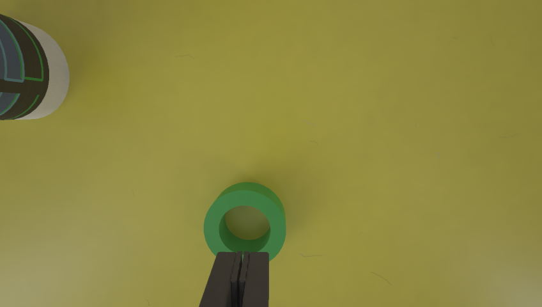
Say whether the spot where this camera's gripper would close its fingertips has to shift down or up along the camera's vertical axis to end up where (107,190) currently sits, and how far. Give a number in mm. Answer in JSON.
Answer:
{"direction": "up", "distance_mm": 21}

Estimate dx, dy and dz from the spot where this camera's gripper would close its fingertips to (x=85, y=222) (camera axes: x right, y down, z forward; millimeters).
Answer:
(-119, 1, 81)

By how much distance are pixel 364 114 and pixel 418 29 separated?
5.9 centimetres

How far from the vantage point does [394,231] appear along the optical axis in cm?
17.8

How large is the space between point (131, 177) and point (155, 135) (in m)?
0.03

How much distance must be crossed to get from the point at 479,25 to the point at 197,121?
0.18 metres

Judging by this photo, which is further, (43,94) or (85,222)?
(85,222)

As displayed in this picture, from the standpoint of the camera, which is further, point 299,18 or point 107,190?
point 107,190

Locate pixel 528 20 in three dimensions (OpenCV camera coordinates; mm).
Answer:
(152, -79, 155)

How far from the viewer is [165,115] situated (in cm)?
17.1

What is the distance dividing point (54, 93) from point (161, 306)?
0.16m

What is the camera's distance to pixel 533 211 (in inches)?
6.78

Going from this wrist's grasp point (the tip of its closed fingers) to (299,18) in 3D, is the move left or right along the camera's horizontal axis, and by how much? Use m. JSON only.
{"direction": "right", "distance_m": 0.028}

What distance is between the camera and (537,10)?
154mm

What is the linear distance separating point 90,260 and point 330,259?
0.17 meters

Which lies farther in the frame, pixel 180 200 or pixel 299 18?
pixel 180 200

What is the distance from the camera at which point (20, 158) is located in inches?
7.05

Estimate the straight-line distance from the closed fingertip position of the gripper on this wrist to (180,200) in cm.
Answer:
9.3

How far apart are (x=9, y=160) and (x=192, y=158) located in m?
0.13

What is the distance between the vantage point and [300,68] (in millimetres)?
164

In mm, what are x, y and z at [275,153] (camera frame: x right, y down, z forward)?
(3, 0, 172)

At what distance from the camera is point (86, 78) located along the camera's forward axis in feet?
0.56

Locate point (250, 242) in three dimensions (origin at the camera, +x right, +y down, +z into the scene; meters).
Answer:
(-0.014, 0.060, 0.179)

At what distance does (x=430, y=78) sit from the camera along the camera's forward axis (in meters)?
0.16

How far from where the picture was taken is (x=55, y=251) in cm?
18.9
